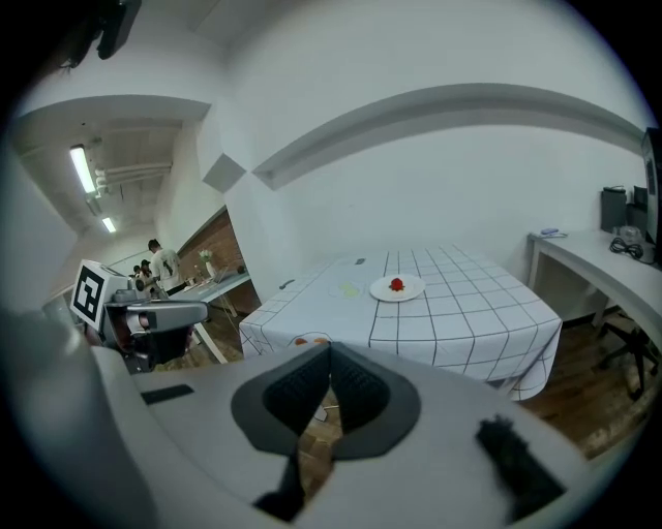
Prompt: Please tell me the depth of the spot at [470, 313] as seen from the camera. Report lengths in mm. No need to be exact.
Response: Around 288 mm.

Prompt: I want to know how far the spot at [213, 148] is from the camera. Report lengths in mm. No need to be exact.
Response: About 758 mm.

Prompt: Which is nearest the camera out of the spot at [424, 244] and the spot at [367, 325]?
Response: The spot at [367, 325] is nearer the lens.

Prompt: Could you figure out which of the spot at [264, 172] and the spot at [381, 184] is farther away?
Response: The spot at [264, 172] is further.

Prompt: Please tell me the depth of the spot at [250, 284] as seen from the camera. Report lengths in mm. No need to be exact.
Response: It's roughly 1770 mm from the lens.

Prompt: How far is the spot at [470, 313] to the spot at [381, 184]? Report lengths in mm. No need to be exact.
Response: 636 mm

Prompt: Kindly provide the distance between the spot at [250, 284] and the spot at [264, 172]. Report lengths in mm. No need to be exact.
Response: That's roughly 1308 mm.

